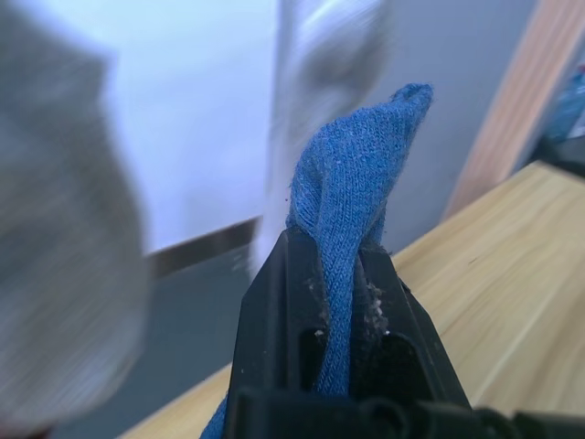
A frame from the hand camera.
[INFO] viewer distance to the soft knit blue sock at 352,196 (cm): 8
